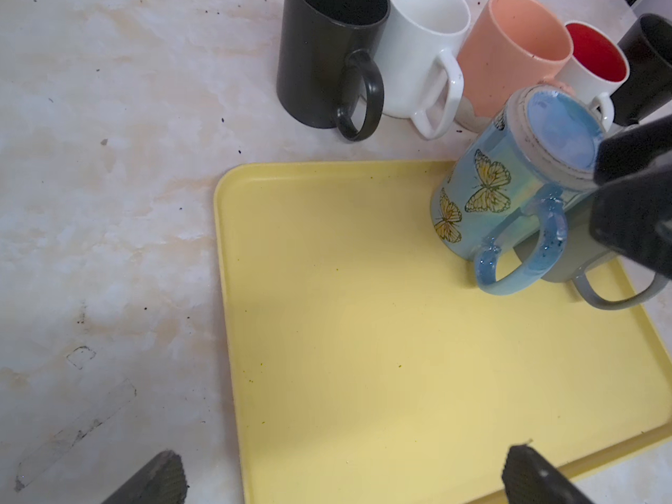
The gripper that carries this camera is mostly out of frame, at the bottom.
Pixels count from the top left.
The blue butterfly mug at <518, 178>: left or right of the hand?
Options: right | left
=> right
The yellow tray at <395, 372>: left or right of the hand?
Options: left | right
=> right
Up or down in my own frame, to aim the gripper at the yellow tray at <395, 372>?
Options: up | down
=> down
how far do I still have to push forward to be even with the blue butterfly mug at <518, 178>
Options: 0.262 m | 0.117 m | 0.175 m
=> 0.175 m
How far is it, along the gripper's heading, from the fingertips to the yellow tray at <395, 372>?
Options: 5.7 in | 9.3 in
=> 5.7 in
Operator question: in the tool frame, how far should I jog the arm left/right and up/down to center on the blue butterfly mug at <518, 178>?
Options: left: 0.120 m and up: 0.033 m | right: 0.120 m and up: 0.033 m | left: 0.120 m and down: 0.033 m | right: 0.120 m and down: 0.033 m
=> right: 0.120 m and up: 0.033 m
